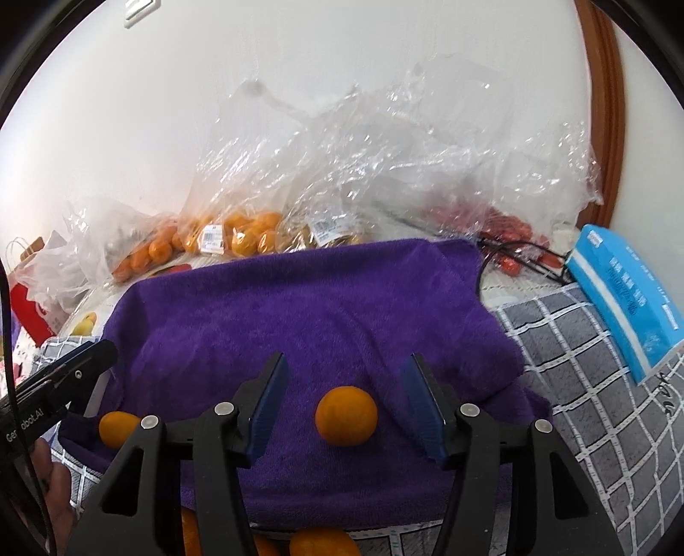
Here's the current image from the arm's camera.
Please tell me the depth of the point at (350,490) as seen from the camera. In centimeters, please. I'd say 11.1cm.
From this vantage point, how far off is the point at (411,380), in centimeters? The depth is 10.1cm.
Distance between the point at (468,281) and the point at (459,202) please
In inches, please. About 3.1in apart.
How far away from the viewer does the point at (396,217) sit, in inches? That's 10.3in.
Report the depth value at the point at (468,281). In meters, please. Estimated at 0.229m.
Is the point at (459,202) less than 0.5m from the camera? Yes
